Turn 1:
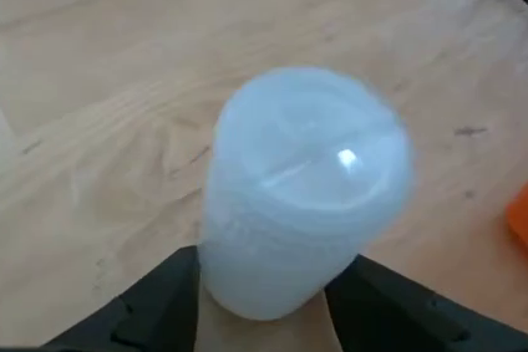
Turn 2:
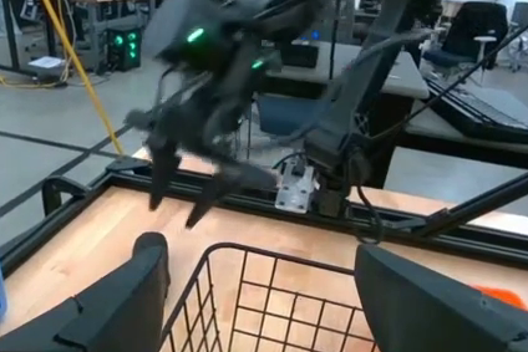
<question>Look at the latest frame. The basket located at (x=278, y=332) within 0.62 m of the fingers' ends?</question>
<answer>Yes</answer>
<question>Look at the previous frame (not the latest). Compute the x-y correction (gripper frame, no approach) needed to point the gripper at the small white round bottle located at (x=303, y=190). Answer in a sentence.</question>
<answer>Slide 0.003 m to the right and 0.031 m up.</answer>
